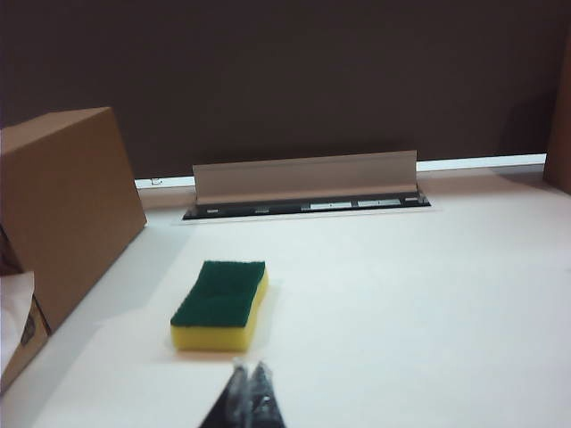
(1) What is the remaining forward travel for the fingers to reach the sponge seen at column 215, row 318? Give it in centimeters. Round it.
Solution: 20 cm
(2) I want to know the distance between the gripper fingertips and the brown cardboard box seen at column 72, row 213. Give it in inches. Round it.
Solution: 16 in
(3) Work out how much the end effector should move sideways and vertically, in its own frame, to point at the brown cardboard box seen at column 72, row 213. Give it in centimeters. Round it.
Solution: left by 23 cm, down by 15 cm
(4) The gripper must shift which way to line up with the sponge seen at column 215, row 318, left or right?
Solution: left
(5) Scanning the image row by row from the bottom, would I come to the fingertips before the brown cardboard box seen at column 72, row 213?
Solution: yes
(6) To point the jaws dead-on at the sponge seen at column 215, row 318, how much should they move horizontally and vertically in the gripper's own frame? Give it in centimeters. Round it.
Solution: left by 6 cm, down by 19 cm
